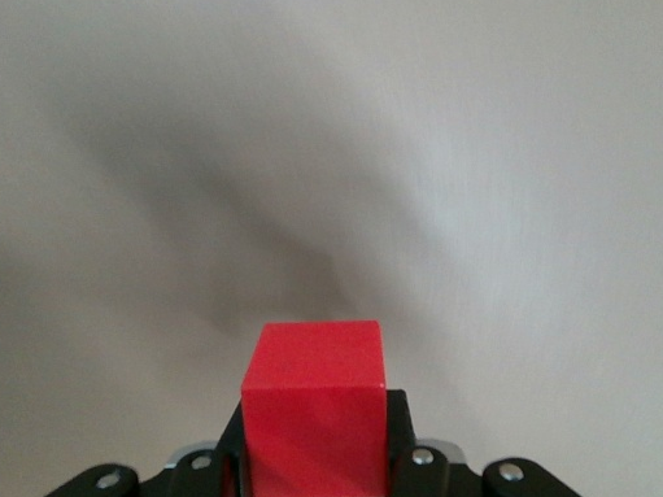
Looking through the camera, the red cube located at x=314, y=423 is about 12.1 cm away.
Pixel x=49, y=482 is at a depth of 24.0 cm.
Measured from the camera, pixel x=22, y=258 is 22.4 cm away.
